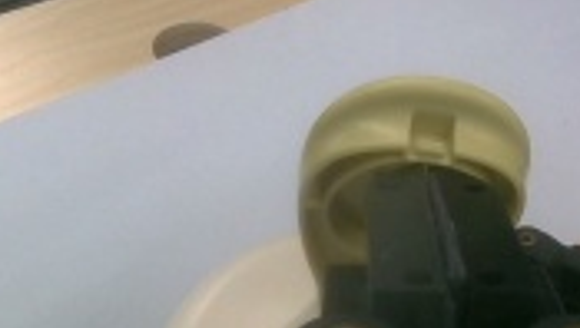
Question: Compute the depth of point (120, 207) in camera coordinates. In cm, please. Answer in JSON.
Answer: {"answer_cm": 30.1}

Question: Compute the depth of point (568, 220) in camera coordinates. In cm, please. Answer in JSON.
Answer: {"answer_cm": 32.2}

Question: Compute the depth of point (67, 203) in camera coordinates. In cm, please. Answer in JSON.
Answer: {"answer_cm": 29.9}

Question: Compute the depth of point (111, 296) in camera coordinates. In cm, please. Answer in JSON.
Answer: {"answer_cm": 27.0}

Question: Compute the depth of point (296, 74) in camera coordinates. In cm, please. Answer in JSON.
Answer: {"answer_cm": 37.5}

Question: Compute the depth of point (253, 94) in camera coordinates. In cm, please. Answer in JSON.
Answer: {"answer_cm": 36.1}

